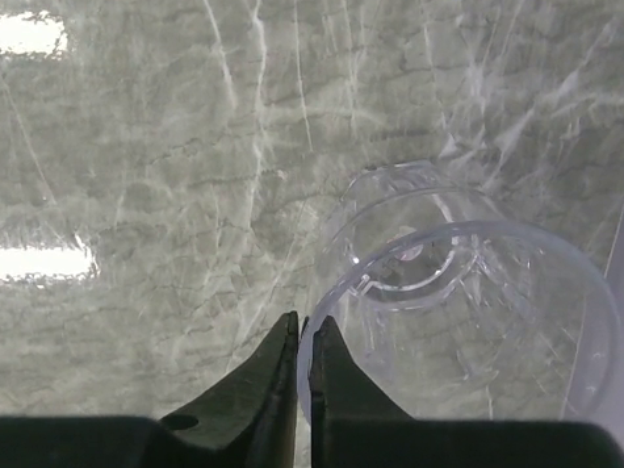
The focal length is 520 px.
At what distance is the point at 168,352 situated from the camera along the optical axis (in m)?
0.22

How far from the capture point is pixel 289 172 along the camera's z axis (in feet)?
0.66

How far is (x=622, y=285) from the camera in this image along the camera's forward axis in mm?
245

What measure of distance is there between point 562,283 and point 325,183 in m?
0.12

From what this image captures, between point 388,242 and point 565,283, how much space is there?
89 millimetres

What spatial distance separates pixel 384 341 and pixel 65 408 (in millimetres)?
143

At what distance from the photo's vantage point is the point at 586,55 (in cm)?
20.1

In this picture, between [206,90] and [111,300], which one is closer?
[206,90]

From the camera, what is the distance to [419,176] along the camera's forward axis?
20.8 cm

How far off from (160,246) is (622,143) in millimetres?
196

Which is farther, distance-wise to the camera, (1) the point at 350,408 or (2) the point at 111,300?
(2) the point at 111,300

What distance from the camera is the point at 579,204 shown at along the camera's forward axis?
223mm

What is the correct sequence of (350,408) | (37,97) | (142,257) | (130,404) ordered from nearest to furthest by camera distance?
(350,408)
(37,97)
(142,257)
(130,404)

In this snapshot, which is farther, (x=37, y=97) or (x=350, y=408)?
(x=37, y=97)

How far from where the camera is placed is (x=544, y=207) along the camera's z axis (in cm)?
22.1

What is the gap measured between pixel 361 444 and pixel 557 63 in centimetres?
20.9

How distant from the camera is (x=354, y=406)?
0.08 metres

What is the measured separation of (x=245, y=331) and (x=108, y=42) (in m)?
0.12

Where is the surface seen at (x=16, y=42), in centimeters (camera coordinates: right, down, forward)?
(-9.7, -6.3, 17.5)

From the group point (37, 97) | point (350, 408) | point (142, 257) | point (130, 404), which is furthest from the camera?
point (130, 404)

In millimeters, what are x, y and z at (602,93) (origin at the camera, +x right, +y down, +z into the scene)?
(118, -57, 208)

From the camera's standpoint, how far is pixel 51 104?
182mm

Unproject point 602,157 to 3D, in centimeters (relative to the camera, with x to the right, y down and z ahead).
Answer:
(12.3, -3.3, 21.7)
